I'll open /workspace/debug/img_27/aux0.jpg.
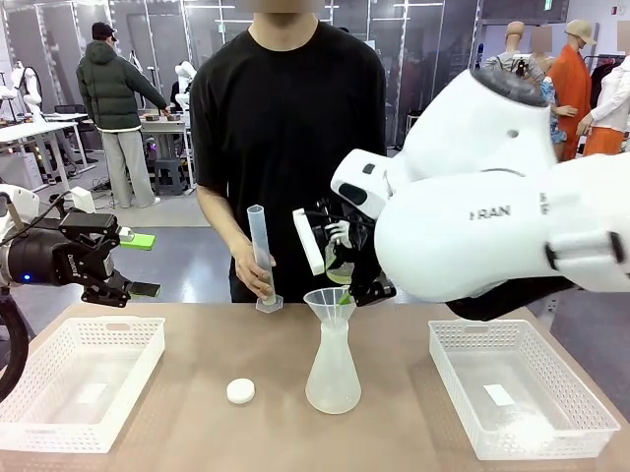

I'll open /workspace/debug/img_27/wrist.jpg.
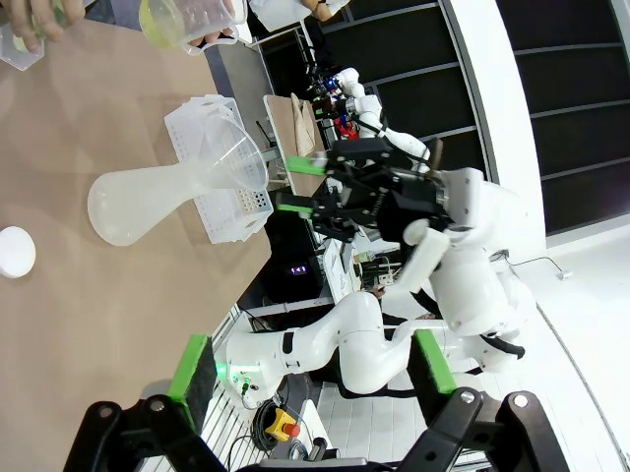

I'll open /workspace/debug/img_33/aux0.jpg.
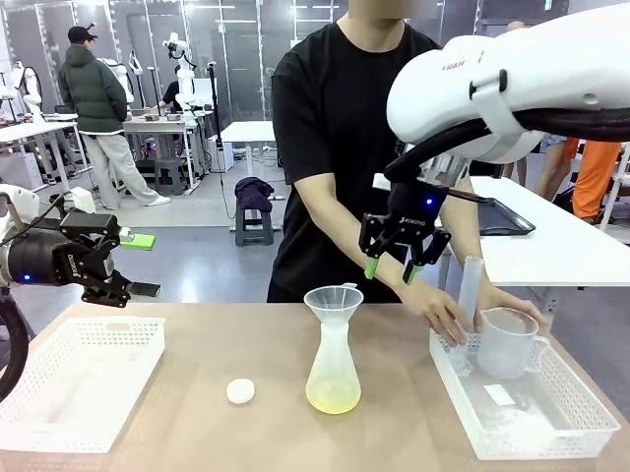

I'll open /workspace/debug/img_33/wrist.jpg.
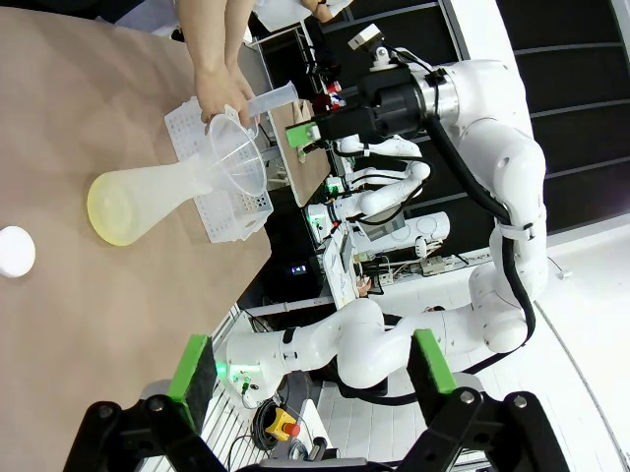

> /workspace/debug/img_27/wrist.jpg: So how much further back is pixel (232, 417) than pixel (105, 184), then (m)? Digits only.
0.43
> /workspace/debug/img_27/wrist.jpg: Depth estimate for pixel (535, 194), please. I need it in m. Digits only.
4.18
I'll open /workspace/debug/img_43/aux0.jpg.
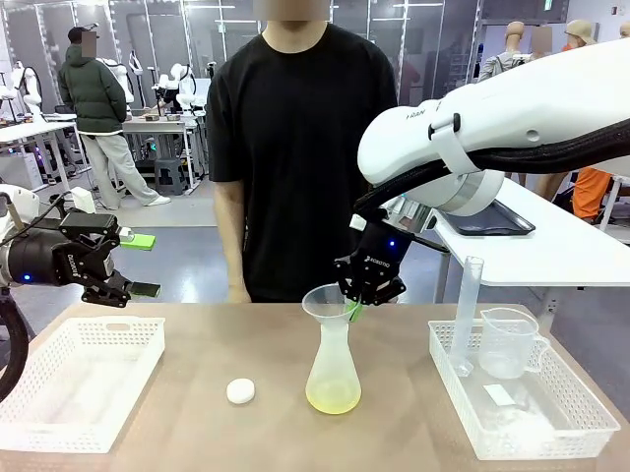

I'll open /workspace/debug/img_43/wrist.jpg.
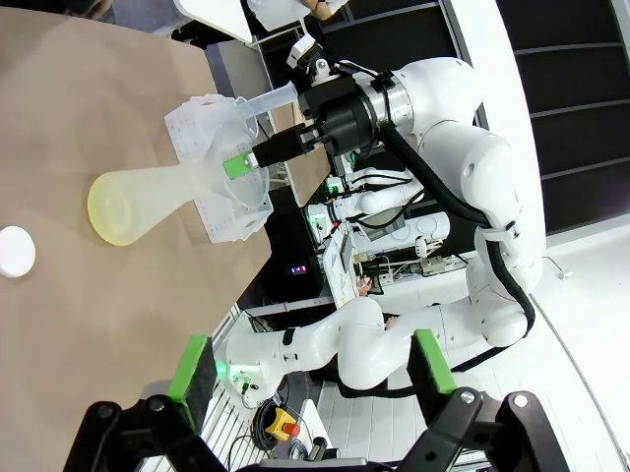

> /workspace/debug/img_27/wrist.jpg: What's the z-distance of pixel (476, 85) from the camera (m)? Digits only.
3.91
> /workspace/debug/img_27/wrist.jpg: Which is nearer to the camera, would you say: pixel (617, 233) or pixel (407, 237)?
pixel (407, 237)
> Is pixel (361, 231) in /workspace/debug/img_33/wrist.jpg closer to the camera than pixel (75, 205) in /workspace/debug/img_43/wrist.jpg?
no
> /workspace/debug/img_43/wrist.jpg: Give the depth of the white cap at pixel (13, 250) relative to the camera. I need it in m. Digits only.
0.27
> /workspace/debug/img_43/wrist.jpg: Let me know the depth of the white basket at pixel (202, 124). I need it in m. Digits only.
0.62
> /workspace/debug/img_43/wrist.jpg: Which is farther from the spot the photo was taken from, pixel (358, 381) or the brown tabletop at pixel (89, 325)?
pixel (358, 381)
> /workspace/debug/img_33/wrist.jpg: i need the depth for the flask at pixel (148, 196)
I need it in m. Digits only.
0.39
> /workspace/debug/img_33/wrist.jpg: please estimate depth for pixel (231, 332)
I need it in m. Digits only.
0.90
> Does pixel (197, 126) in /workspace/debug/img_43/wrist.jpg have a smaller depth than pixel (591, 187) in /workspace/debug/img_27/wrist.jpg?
yes
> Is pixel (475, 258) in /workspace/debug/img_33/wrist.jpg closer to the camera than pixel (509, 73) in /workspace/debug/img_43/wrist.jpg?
no
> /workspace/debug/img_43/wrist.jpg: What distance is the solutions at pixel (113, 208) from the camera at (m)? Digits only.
0.41
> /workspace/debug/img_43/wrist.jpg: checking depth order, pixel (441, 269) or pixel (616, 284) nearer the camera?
pixel (616, 284)
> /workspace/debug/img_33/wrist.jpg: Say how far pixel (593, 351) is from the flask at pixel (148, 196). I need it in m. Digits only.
3.61
